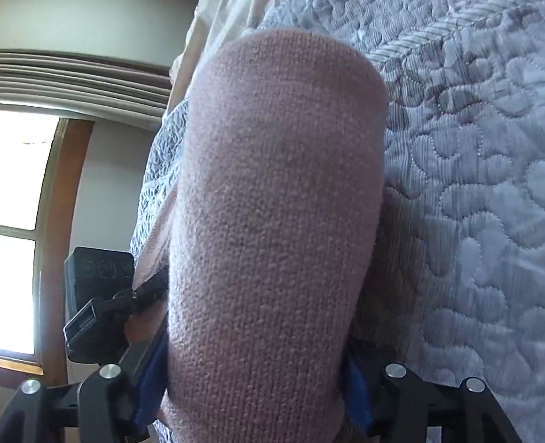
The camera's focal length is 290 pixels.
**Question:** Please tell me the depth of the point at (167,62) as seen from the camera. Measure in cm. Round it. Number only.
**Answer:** 122

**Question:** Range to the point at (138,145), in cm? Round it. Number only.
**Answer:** 127

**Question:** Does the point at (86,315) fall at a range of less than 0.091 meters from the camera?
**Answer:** no

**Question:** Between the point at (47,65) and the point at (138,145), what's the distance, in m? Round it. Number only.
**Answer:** 0.66

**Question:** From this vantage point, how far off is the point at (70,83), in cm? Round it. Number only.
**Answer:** 98

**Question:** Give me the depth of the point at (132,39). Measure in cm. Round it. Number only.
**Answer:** 113

